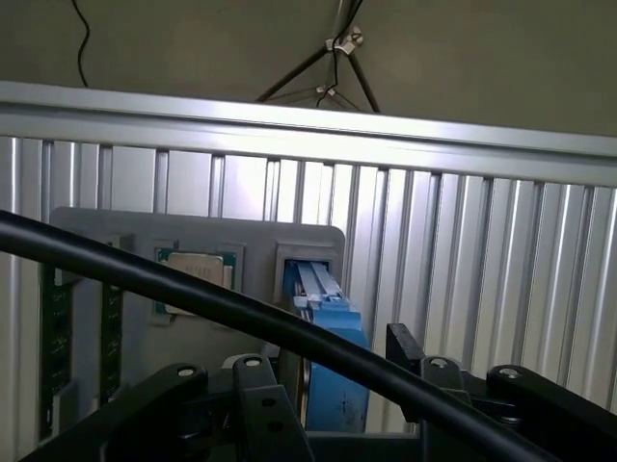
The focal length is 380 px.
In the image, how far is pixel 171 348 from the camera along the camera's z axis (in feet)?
0.887

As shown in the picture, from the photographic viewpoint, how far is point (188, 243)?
260 millimetres

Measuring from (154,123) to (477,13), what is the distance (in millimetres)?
1196

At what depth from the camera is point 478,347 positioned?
293 mm

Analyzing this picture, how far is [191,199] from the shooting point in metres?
0.269

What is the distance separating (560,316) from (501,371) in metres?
0.237

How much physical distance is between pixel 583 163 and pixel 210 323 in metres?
0.306

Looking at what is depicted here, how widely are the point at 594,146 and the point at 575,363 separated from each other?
6.71 inches

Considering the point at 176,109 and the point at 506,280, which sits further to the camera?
the point at 506,280

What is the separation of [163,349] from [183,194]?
0.367 ft

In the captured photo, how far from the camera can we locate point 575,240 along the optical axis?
0.291 meters

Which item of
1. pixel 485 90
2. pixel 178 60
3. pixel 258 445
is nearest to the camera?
pixel 258 445

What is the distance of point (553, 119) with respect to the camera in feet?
3.735

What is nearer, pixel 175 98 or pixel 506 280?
pixel 175 98

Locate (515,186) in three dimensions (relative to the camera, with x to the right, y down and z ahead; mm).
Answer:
(157, -37, 286)

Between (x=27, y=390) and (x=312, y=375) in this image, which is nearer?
(x=312, y=375)

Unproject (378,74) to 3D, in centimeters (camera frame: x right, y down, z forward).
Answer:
(20.4, -46.8, 109.9)

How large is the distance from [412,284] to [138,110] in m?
0.234

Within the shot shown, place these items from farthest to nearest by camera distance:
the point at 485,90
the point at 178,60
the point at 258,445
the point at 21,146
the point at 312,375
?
the point at 485,90
the point at 178,60
the point at 21,146
the point at 312,375
the point at 258,445

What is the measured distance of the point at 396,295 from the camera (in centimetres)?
28.5

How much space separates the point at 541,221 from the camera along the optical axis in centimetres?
28.9

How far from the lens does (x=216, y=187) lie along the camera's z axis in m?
0.272

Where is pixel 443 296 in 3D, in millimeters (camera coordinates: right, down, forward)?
(103, 47, 288)
